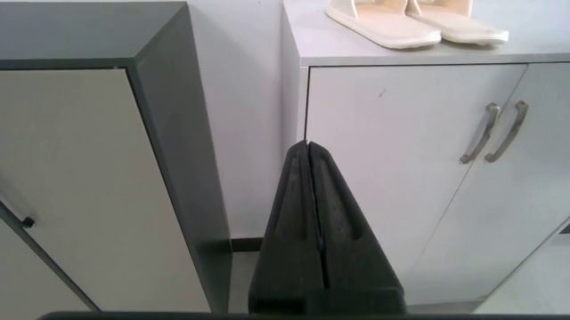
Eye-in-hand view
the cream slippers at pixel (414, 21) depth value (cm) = 30.9
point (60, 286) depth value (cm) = 53.0
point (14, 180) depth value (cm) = 35.1
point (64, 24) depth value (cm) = 33.7
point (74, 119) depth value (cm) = 29.9
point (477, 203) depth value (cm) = 43.6
